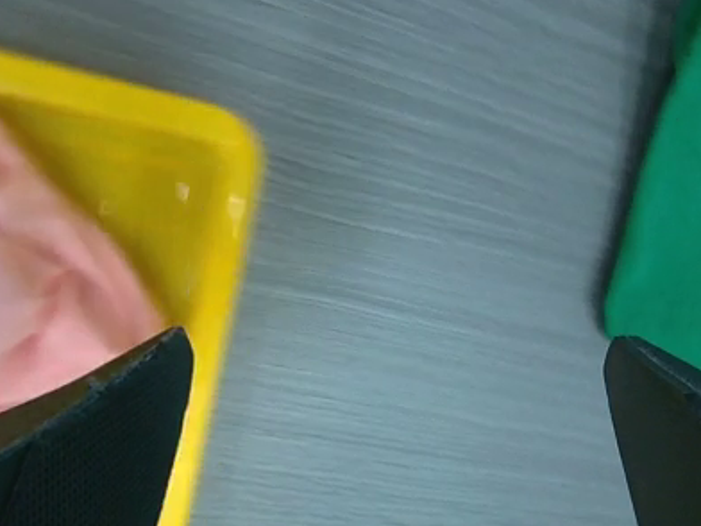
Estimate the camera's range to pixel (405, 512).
Close to 0.331 m.

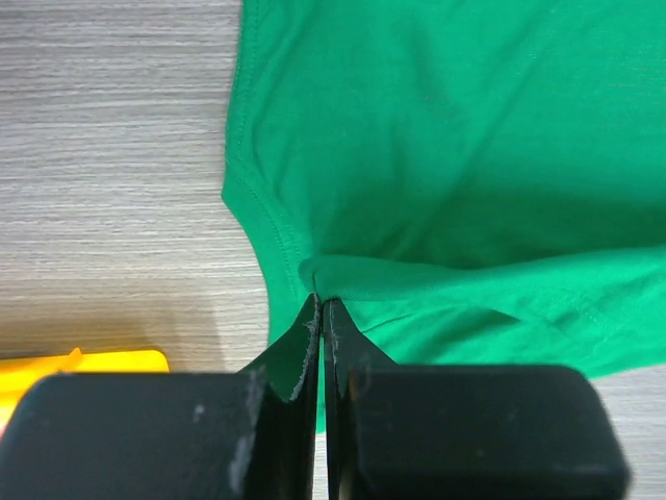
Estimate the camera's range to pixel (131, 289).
Close to 0.251 m.

